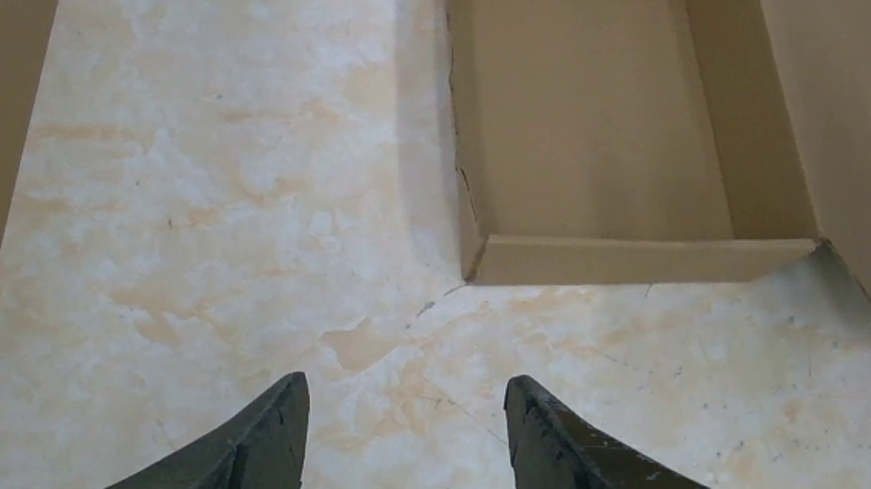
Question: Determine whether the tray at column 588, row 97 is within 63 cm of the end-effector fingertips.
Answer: Yep.

